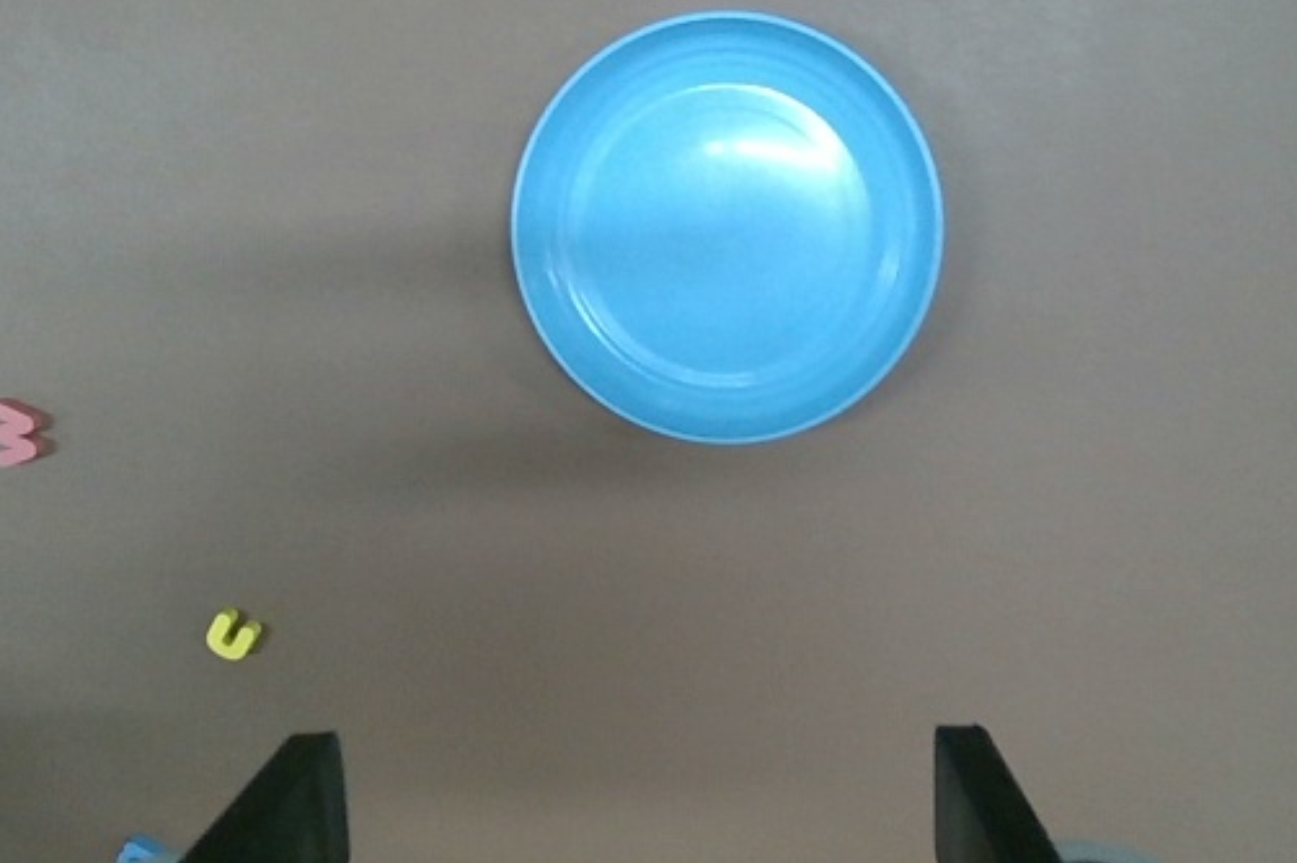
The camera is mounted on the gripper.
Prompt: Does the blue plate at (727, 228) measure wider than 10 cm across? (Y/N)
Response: Y.

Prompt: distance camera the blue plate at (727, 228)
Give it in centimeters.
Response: 47.4 cm.

